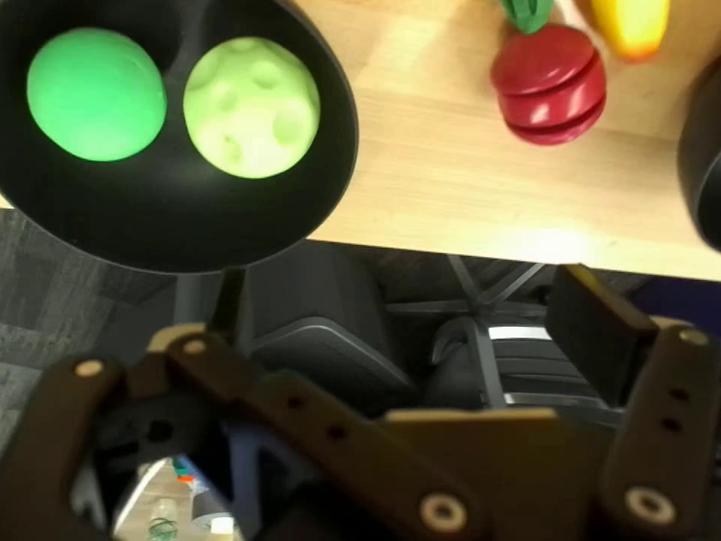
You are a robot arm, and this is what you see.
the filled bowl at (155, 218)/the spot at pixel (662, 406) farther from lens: The filled bowl at (155, 218).
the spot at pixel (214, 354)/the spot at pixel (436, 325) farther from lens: The spot at pixel (436, 325).
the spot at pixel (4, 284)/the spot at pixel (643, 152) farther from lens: The spot at pixel (4, 284).
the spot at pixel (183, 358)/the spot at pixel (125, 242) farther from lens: The spot at pixel (125, 242).
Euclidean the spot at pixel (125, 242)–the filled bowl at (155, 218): 22 mm.
